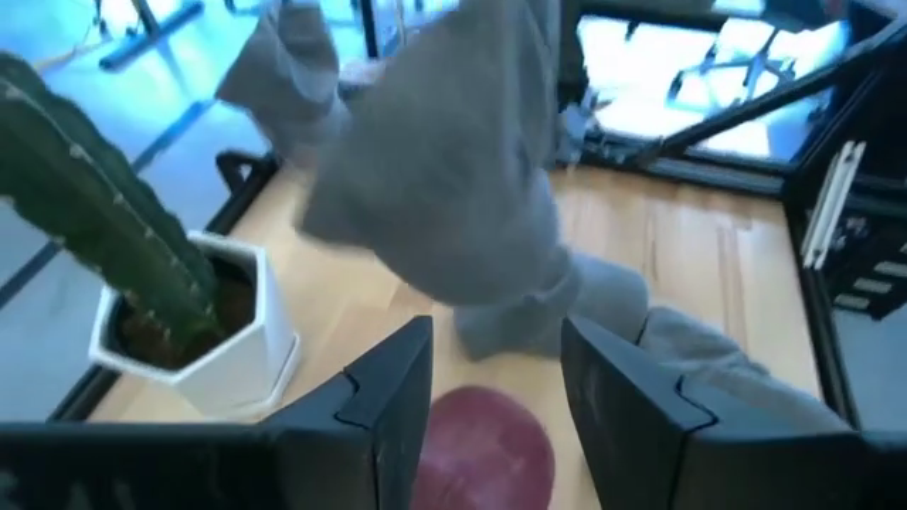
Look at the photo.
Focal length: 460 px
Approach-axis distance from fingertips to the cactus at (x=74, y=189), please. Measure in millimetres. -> ~144 mm
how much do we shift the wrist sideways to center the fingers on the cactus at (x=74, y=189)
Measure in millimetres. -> 216 mm to the left
